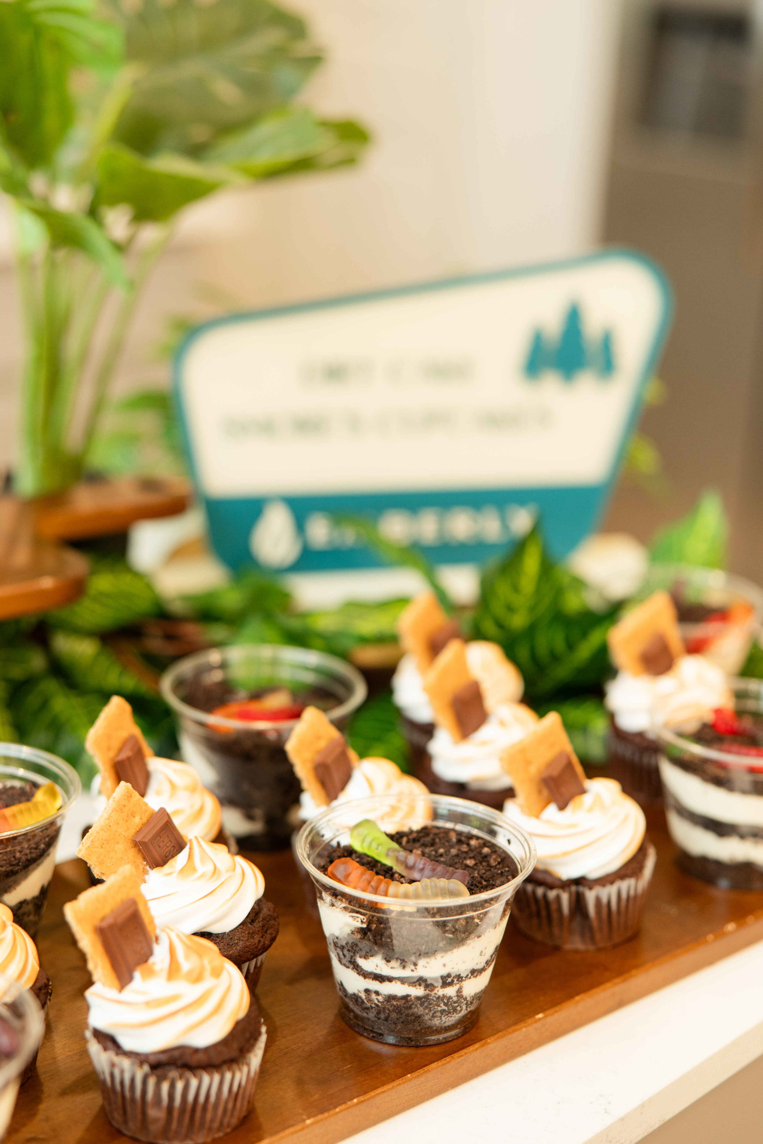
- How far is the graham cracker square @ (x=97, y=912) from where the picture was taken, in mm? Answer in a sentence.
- The distance between the camera and the graham cracker square @ (x=97, y=912) comes out to 605 millimeters.
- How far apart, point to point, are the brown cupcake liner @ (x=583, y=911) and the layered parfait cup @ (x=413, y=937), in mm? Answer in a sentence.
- The segment joining the brown cupcake liner @ (x=583, y=911) and the layered parfait cup @ (x=413, y=937) has a length of 113 millimeters.
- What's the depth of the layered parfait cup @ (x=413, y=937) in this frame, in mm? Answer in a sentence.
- Seen from the camera, the layered parfait cup @ (x=413, y=937) lies at a depth of 652 millimeters.
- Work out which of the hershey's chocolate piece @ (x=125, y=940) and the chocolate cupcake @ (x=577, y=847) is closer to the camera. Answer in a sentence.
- In this photo, of the hershey's chocolate piece @ (x=125, y=940) and the chocolate cupcake @ (x=577, y=847), the one closer to the camera is the hershey's chocolate piece.
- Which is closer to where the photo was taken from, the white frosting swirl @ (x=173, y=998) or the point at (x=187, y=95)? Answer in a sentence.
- Of the two, the white frosting swirl @ (x=173, y=998) and the point at (x=187, y=95), the one nearest the camera is the white frosting swirl @ (x=173, y=998).
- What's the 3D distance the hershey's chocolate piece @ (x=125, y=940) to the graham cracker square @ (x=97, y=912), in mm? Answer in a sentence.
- The actual distance between the hershey's chocolate piece @ (x=125, y=940) and the graham cracker square @ (x=97, y=912) is close to 14 millimeters.
